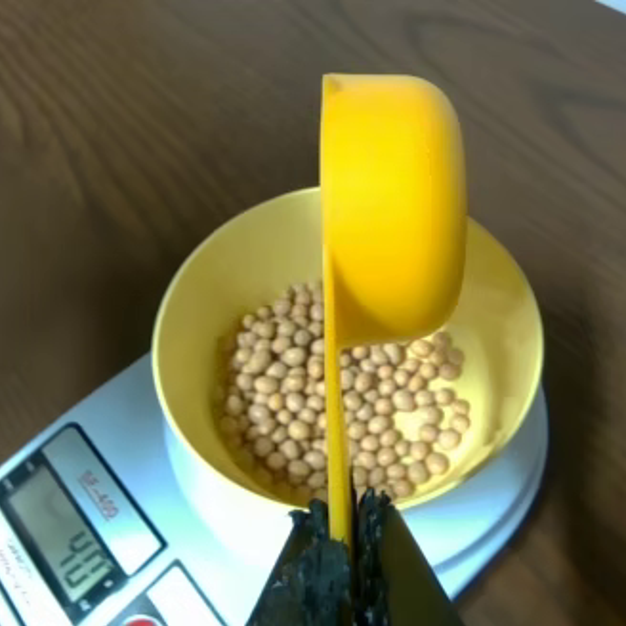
Input: With x increasing rightward, is the step dx from the image centre to the display positive?
Output: no
Input: After a horizontal flip of this frame, like a selfie preview, where would the display appear: left or right?
Output: right
Input: With the camera held level facing north, which way from centre lies the scale near [117, 584], east or west?
Output: west
